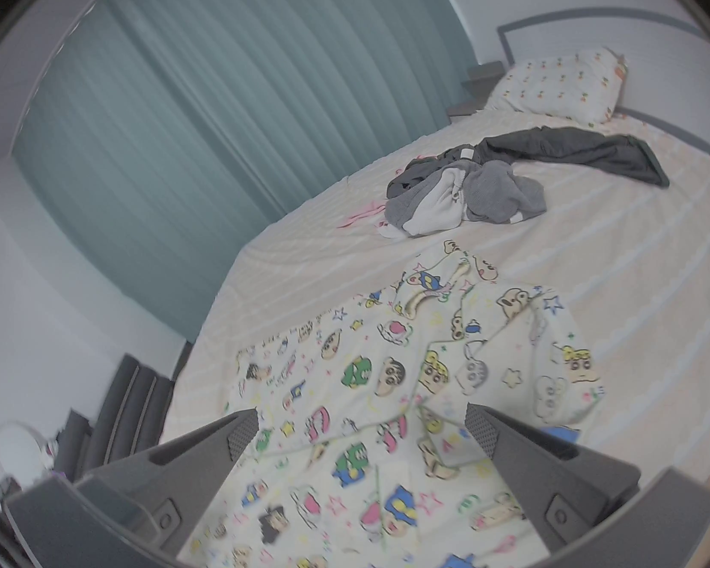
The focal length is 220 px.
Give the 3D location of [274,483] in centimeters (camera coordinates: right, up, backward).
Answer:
(-11.3, -27.3, -22.4)

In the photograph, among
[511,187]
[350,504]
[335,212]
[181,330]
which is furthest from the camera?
[181,330]

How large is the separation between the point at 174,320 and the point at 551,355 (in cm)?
251.5

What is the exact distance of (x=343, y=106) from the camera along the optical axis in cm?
113.9

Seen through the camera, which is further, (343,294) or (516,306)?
(343,294)

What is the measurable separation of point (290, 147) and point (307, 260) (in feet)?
3.296

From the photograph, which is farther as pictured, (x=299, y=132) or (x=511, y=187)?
(x=299, y=132)

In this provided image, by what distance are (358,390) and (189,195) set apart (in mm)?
1657

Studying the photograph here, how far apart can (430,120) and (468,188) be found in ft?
4.273

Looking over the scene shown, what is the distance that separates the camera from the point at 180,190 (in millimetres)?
1202

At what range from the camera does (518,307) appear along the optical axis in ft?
0.749

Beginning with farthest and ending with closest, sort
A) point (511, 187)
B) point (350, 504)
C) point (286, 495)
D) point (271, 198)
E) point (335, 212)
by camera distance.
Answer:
1. point (271, 198)
2. point (335, 212)
3. point (511, 187)
4. point (286, 495)
5. point (350, 504)

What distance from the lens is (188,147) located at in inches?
41.88

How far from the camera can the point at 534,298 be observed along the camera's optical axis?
0.748 feet

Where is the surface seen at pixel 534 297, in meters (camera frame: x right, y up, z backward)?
(0.223, -0.013, -0.228)

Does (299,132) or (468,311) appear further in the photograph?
(299,132)

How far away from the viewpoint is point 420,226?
1.394ft

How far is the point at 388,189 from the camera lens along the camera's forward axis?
0.560 metres

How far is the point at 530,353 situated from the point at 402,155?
3.359 feet

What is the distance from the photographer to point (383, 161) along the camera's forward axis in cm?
103.4

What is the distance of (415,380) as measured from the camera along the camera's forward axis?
0.247 metres

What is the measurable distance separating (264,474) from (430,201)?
54.3 cm

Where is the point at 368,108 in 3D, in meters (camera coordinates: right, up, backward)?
(0.082, 1.080, -1.162)
